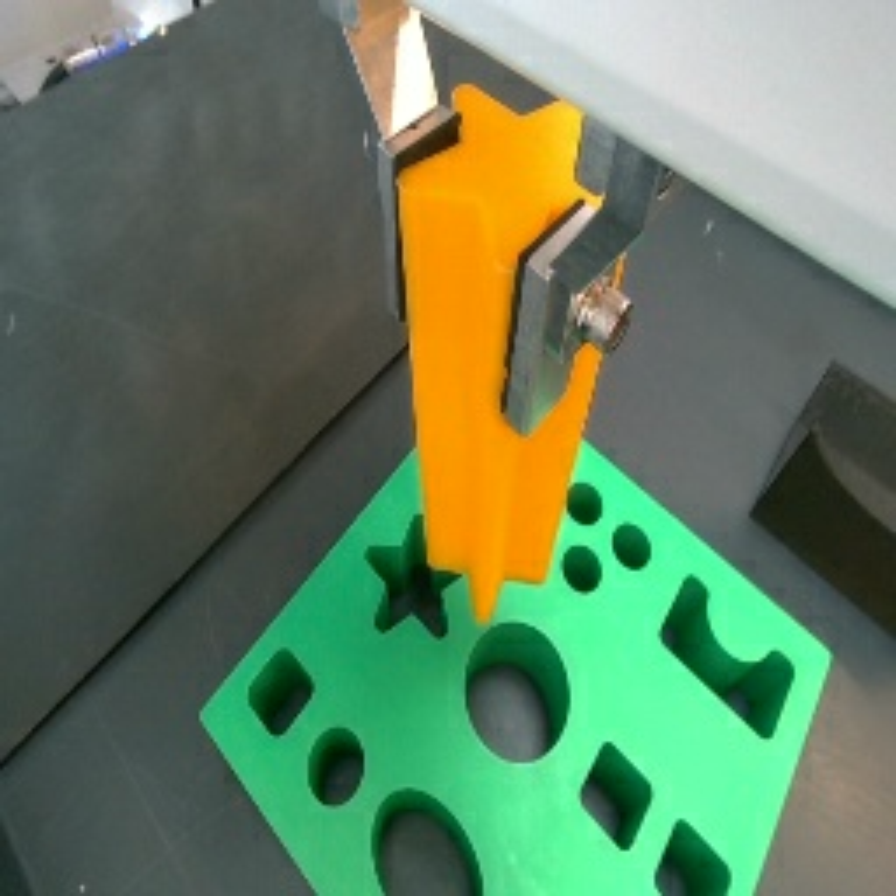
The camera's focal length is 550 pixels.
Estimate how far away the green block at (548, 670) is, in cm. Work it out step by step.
Physical span ≈ 30.0 cm
Edge pixels: (236, 670), (824, 670)
Span in pixels = 824 - 236 = 588 px
Distance from the camera = focal length * physical span / span in pixels = 550 * 30.0 / 588 = 28.1 cm
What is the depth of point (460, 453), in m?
0.165
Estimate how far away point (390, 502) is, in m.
0.317
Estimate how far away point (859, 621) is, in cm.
34.3
